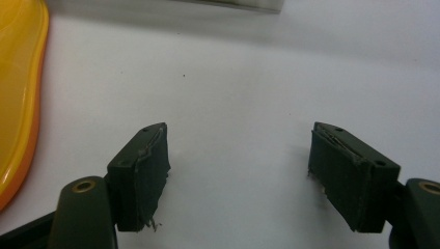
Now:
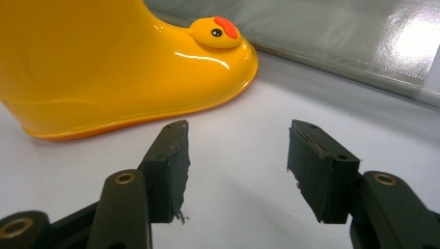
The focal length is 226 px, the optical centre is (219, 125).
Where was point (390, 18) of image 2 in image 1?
out of view
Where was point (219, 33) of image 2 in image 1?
out of view
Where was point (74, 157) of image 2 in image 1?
out of view
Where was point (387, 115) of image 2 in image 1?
[214, 25]
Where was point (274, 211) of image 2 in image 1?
[88, 156]
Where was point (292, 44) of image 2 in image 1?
out of view
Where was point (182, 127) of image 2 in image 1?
on the gripper
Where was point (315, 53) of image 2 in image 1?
out of view
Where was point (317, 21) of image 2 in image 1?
out of view
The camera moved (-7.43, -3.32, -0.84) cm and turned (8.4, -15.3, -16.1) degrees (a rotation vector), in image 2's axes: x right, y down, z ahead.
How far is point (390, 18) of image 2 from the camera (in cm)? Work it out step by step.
Match in image 1: out of view, so can't triangulate
Estimated depth ≈ 26.3 cm
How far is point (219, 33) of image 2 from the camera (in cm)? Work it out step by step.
Match in image 1: out of view, so can't triangulate
Estimated depth ≈ 18.2 cm
